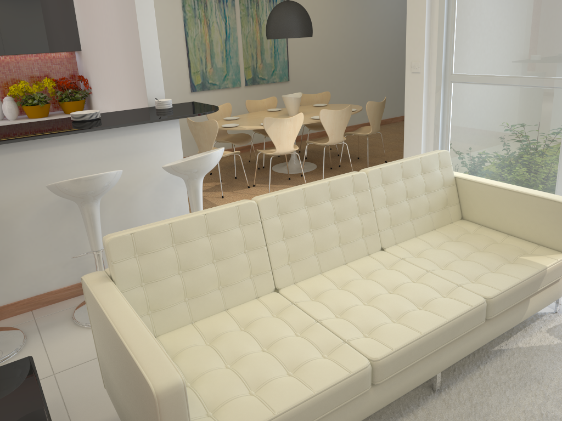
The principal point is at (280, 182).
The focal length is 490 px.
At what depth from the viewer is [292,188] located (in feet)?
8.88

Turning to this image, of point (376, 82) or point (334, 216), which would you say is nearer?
point (334, 216)

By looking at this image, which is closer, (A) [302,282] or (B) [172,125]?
(A) [302,282]

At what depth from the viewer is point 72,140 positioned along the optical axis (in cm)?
330

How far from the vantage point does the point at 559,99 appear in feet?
13.7

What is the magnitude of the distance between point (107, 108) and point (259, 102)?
233 cm

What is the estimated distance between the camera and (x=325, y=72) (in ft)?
27.2

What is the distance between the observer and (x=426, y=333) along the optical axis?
217cm

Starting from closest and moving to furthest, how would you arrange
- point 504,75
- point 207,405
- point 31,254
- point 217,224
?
1. point 207,405
2. point 217,224
3. point 31,254
4. point 504,75

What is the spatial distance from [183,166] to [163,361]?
1813mm

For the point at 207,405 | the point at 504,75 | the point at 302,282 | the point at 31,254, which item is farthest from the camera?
the point at 504,75

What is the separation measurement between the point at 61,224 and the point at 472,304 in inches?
105

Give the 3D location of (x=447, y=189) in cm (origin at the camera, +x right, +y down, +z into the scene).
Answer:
(114, 5, 334)

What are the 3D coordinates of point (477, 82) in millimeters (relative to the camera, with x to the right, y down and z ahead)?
(1926, -976, 4768)

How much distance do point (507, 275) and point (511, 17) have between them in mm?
2775

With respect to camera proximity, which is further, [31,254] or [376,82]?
[376,82]

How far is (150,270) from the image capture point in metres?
2.23

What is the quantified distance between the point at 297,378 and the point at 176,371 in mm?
586

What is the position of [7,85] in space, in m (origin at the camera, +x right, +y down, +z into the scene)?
(-3.21, -1.14, 5.71)

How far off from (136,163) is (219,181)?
264cm

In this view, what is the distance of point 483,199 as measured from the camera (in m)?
3.23

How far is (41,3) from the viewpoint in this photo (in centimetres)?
542

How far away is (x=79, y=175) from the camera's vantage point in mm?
3378
